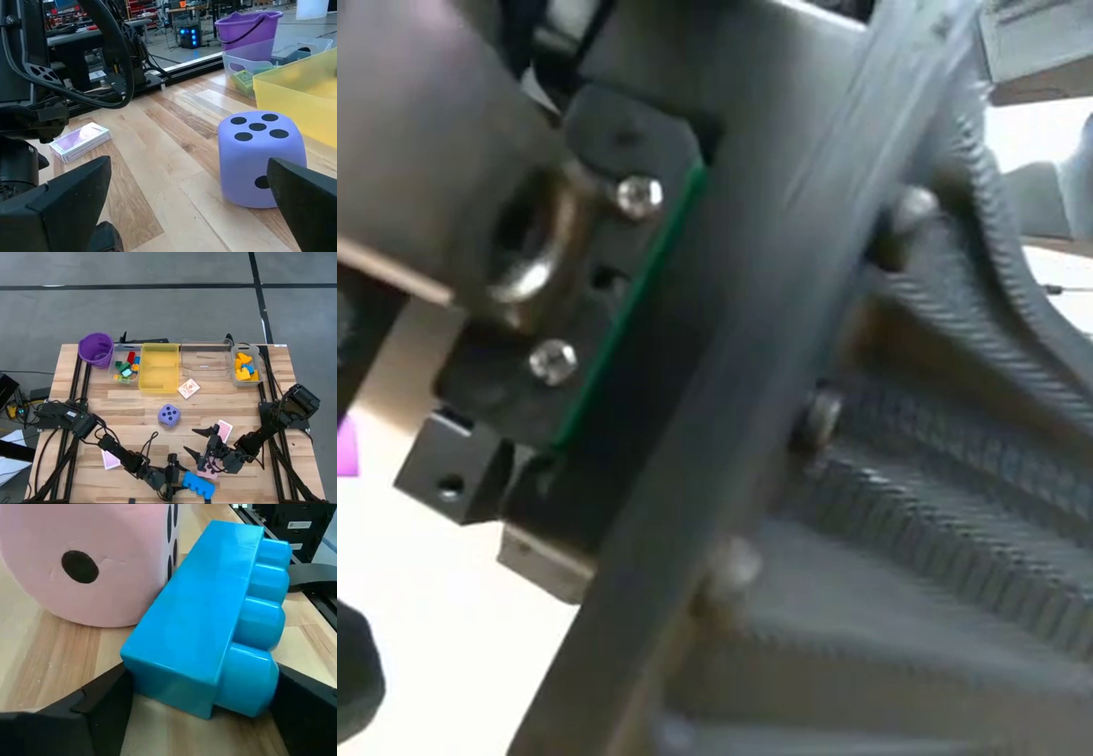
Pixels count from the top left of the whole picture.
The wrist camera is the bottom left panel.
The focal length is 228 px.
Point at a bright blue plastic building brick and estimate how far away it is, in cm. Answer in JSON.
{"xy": [206, 625], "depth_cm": 9.2}
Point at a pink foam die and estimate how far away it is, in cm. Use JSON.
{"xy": [87, 563], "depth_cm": 9.9}
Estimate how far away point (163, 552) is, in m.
0.101
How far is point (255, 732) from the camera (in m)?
0.095
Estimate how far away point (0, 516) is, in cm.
9.0
